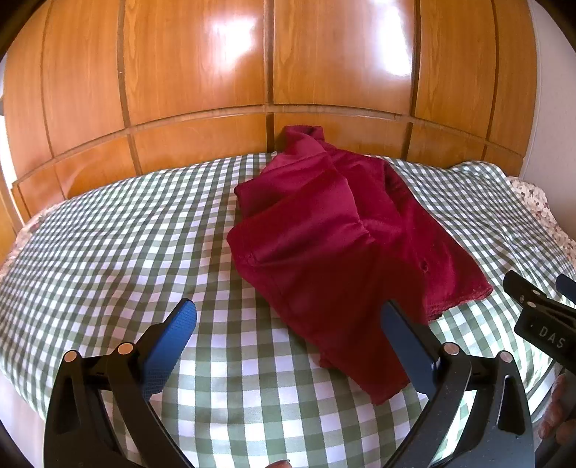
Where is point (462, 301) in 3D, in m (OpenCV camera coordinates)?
(0.211, 0.081, 0.205)

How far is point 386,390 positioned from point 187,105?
62.0cm

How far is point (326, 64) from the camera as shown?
41.6 cm

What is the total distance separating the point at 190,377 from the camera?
15.5cm

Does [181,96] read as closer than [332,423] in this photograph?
No

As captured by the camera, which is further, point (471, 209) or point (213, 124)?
point (213, 124)

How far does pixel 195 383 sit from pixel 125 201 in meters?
0.362

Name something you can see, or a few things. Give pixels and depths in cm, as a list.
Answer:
- green-and-white checked bed cover [116,243]: 26.8 cm
- glossy wooden wardrobe [271,59]: 40.0 cm
- small dark red garment [333,236]: 21.8 cm

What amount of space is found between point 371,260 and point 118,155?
673mm

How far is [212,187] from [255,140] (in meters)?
0.210

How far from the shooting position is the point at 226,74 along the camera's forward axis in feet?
1.349

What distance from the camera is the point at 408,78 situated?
432mm

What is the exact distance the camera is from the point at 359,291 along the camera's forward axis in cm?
18.7

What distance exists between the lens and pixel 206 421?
4.97 inches

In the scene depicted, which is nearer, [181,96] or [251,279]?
[251,279]

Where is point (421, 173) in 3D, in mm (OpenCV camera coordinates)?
(326, -150, 471)

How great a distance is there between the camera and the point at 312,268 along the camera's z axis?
0.682 feet

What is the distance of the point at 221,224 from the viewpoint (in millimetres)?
320
